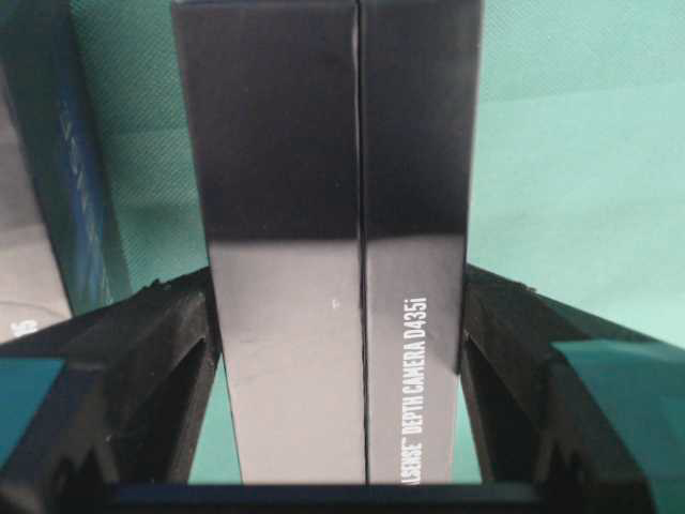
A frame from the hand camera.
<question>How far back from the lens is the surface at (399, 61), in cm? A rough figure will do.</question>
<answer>approx. 12 centimeters</answer>
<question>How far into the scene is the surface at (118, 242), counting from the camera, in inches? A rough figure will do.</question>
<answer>approx. 9 inches</answer>
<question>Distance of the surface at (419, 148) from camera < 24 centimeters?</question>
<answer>yes</answer>
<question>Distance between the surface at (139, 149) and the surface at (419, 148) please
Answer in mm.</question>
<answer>approx. 121 millimeters</answer>
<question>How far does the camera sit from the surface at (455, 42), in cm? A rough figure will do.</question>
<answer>approx. 12 centimeters</answer>
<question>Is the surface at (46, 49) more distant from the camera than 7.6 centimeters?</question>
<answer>yes</answer>
